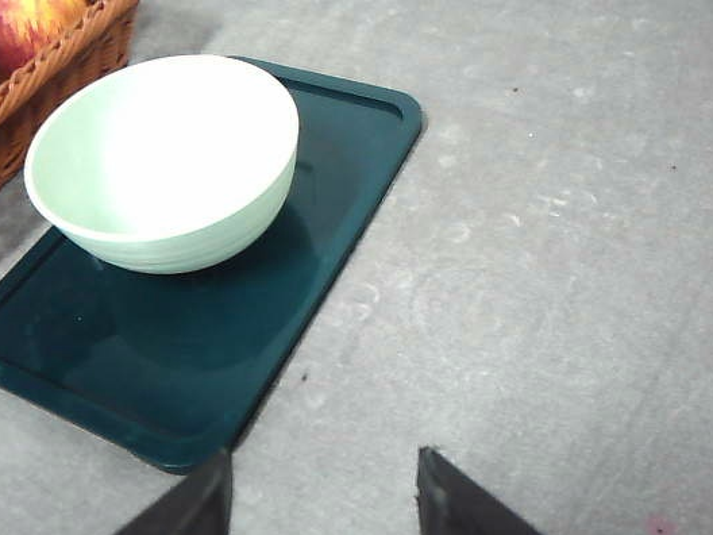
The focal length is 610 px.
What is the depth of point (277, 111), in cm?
30.7
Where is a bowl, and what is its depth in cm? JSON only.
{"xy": [162, 168], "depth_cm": 34.4}
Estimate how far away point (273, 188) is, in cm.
28.1
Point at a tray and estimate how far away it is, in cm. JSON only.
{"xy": [162, 364], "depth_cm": 29.5}
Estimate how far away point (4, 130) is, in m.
0.35
